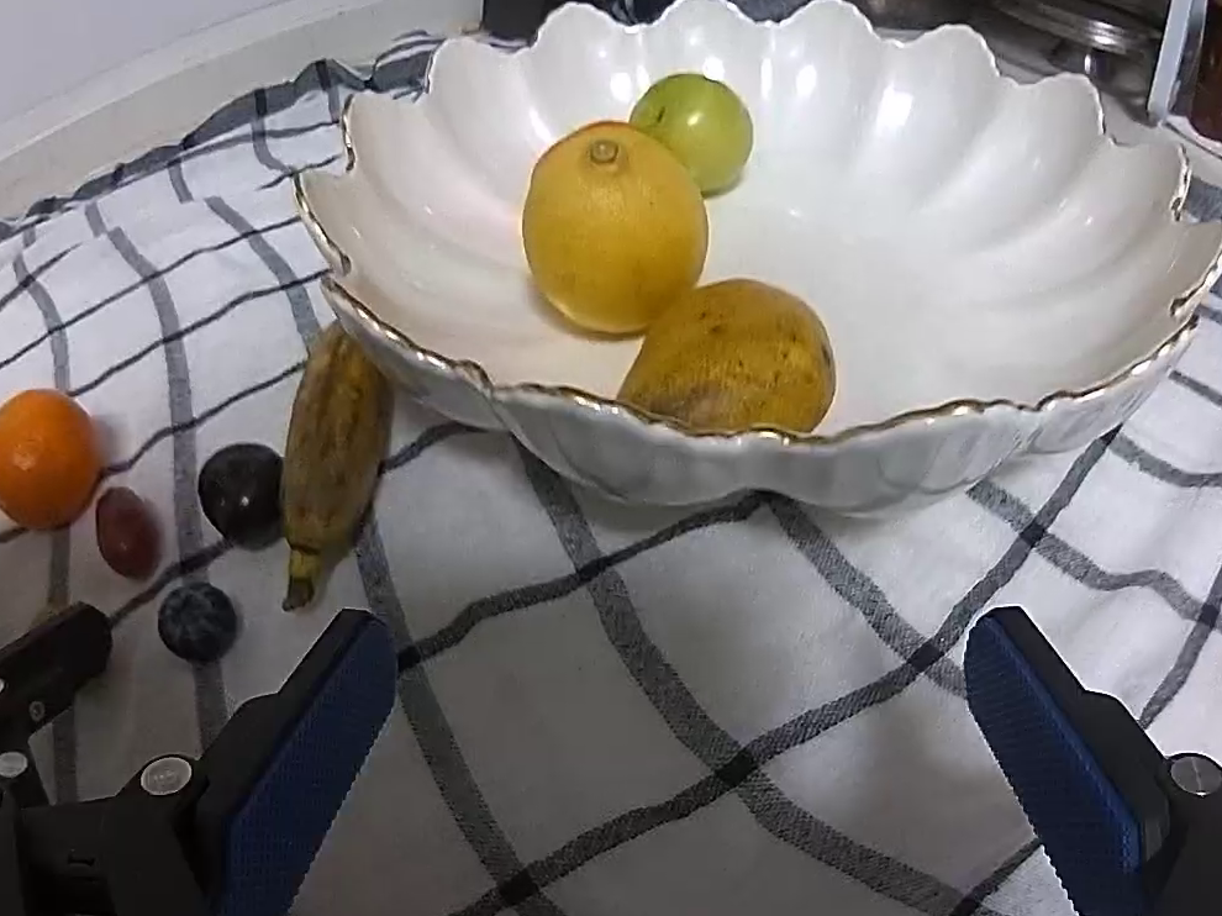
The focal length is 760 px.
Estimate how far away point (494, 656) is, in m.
0.164
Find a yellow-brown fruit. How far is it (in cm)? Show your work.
Location: (731, 354)
Edges: (638, 355), (834, 358)
Span in pixels = √((834 - 638)² + (358 - 355)²) = 196 px
True span ≈ 4.4 cm
Distance from the camera = focal length × true span / span in pixels = 760 × 4.4 / 196 = 17.1 cm
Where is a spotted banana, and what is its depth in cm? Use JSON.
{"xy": [336, 453], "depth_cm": 17.6}
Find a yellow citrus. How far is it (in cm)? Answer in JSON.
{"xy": [616, 231], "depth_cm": 19.4}
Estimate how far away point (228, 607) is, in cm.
16.1
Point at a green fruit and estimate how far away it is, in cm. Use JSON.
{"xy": [694, 129], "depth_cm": 26.9}
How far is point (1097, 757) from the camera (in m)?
0.070
